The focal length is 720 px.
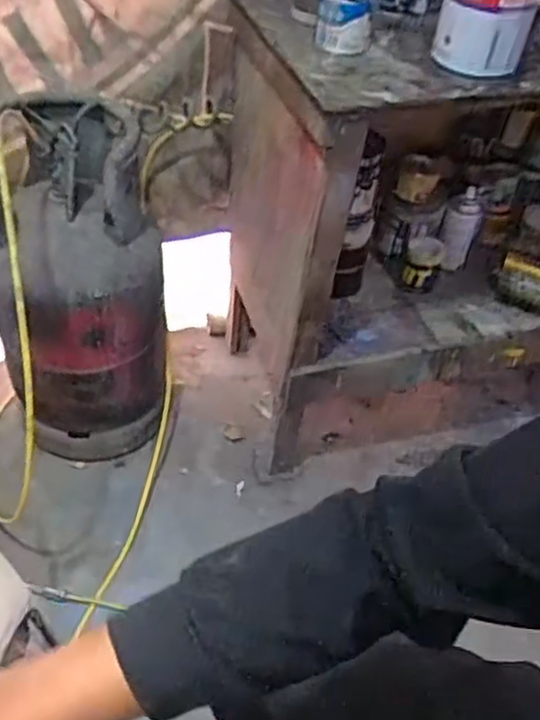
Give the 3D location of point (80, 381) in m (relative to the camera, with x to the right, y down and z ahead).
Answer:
(-0.324, 0.038, 1.232)

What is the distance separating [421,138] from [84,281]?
0.63 metres

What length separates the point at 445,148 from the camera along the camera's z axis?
142.3cm

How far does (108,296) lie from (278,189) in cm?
35.2

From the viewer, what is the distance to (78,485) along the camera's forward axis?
1339mm

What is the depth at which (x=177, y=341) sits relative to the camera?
5.354 ft

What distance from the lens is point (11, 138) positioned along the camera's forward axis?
1141 mm

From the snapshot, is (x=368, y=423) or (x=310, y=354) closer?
(x=310, y=354)

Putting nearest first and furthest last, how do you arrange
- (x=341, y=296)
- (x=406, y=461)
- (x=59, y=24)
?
(x=59, y=24) < (x=341, y=296) < (x=406, y=461)

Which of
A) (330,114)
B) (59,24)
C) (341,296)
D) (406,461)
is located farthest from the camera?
(406,461)

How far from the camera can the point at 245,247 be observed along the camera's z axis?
4.446 ft

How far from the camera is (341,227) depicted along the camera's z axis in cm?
129.6

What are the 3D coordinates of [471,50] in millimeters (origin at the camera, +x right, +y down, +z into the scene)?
(253, -389, 964)

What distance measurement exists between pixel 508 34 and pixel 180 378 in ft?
2.93

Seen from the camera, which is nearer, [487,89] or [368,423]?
[487,89]

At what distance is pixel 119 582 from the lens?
1.20 meters

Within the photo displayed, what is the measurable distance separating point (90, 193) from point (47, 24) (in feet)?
0.87

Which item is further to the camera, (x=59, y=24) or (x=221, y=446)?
(x=221, y=446)

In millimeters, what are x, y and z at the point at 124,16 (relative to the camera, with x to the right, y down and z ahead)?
(-231, -542, 1194)

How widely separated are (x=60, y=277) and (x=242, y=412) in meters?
0.59

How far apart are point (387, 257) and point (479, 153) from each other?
10.86 inches

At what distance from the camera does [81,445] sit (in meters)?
1.37

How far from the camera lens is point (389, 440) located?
149.1cm
